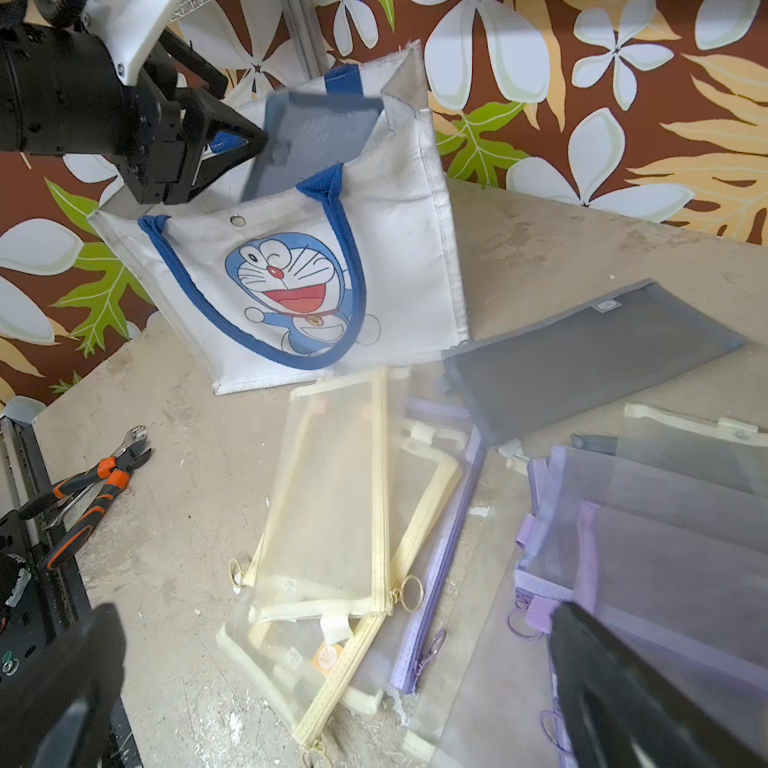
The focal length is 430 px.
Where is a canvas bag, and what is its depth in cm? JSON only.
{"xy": [364, 219], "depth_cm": 35.1}
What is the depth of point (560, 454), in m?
0.337
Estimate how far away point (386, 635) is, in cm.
33.4
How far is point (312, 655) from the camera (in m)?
0.338
